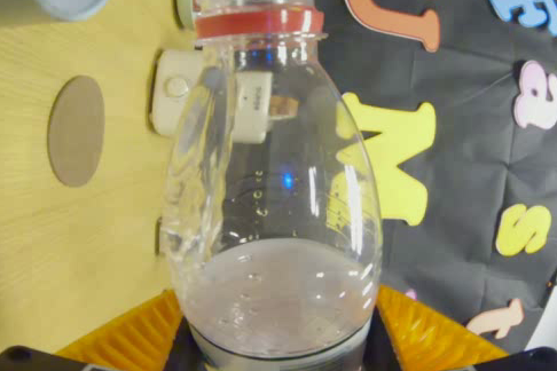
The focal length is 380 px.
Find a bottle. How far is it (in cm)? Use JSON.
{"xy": [273, 194], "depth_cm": 8.6}
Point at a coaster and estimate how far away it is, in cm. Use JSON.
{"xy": [76, 131], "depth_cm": 28.8}
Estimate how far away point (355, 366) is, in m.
0.103
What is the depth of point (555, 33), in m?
1.104
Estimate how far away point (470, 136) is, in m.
1.003
